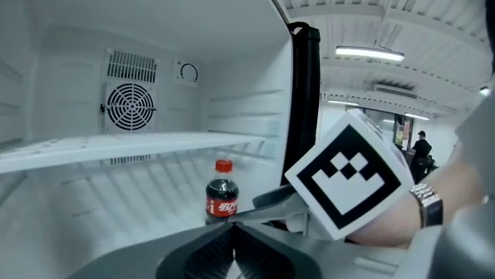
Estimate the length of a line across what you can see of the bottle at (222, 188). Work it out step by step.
Actual size ≈ 5.7 cm
Edge pixels: (206, 188), (238, 188)
Apparent size = 238 - 206 = 32 px
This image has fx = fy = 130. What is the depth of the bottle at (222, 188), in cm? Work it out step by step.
Depth = focal length * actual size / apparent size = 130 * 5.7 / 32 = 23.2 cm
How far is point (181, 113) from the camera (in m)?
0.278
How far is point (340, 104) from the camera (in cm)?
430.9
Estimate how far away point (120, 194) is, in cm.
20.9
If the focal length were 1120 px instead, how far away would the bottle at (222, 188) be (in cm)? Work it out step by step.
Depth = focal length * actual size / apparent size = 1120 * 5.7 / 32 = 199.5 cm
